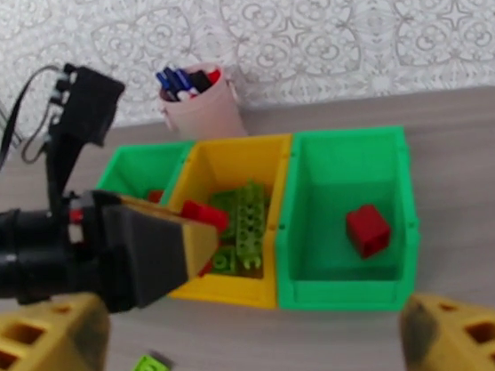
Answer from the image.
Imagine wiping the image blank with a sideways stroke beginning at the right border. Does the red lego seen at [368, 230] vanish ahead of the centre point?
Yes
If a right-to-left scan line sweeps across the photo, does it pass the gripper before or after the red lego seen at [368, 230]?
After
